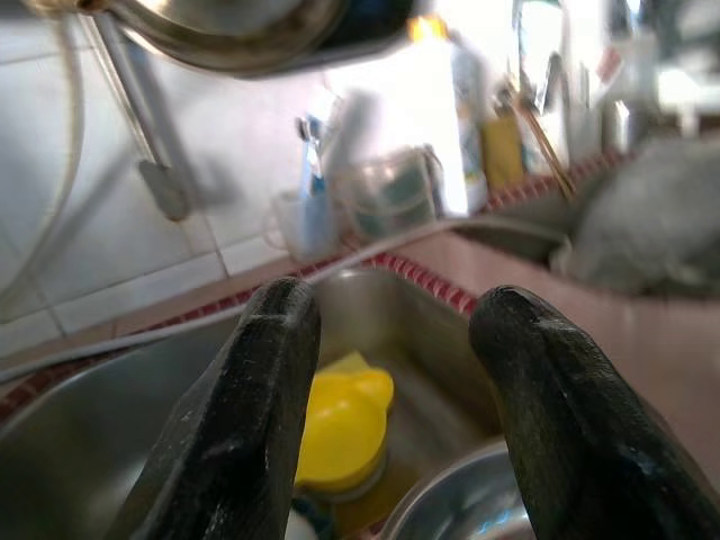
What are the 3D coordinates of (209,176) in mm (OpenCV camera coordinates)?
(-177, -106, 527)

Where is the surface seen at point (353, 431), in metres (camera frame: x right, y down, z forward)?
(-0.008, 0.158, 0.435)

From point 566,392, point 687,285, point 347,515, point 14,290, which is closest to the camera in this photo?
point 566,392

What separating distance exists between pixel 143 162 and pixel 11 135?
5.25 inches

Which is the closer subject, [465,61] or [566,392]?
[566,392]

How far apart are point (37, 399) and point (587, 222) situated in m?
0.672

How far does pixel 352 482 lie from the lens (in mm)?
401

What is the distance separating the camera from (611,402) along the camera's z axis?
0.202 feet

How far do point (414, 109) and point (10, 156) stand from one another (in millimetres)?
428

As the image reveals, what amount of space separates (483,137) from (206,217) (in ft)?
1.254

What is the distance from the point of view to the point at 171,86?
485 millimetres

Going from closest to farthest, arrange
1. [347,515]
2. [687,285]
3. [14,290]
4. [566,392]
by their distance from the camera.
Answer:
[566,392] → [347,515] → [14,290] → [687,285]

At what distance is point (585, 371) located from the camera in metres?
0.067

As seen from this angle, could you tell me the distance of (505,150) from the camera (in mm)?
643

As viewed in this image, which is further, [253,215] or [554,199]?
[554,199]

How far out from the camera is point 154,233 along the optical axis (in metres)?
0.520

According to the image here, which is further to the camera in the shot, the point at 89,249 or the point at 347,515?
the point at 89,249

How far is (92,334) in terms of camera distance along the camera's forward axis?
49.8 centimetres

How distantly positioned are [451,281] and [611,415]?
0.368 metres

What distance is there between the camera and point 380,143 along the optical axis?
23.71 inches

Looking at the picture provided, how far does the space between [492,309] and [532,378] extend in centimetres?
2.2

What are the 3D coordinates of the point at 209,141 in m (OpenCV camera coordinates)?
(-0.173, -0.144, 0.516)

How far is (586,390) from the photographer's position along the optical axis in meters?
0.064
